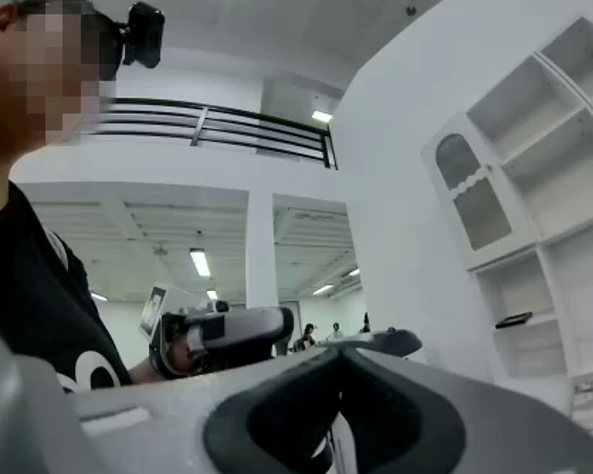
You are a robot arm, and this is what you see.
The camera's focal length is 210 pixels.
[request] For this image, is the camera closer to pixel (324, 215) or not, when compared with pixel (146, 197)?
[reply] no
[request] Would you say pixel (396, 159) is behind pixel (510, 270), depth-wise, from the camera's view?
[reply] yes
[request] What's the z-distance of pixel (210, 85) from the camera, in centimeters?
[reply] 306 cm
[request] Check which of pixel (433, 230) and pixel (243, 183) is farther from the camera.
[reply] pixel (243, 183)
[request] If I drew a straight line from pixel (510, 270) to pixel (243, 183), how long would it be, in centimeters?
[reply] 204 cm
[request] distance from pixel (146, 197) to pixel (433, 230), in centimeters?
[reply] 247 cm
